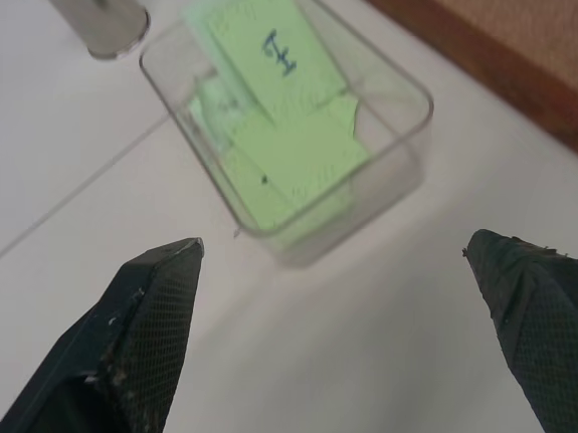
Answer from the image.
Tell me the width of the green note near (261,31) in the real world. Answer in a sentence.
I'd put it at 5.2 centimetres.
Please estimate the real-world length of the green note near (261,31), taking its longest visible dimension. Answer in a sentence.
It comes to about 8.0 centimetres.
